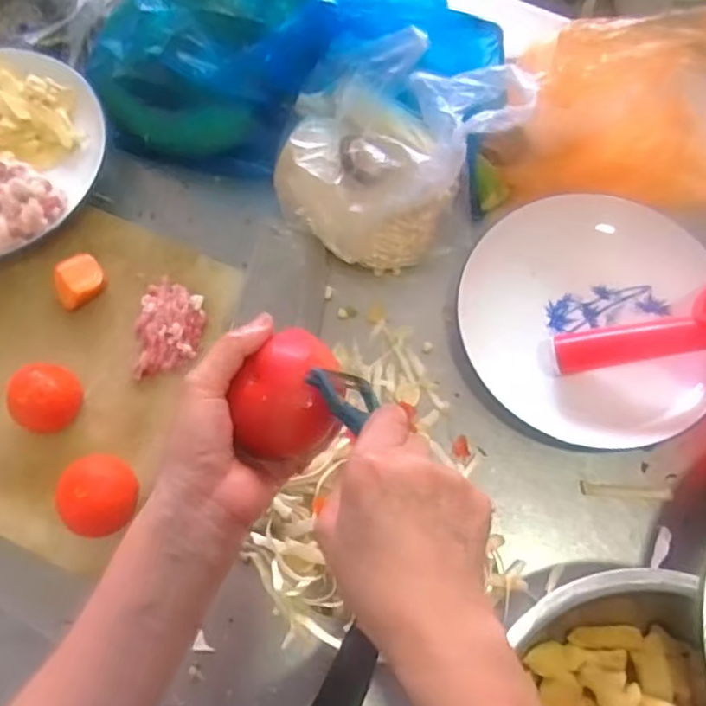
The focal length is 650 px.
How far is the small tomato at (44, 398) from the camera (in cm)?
55.7
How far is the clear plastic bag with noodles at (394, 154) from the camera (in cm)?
56.9
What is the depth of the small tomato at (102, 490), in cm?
53.0
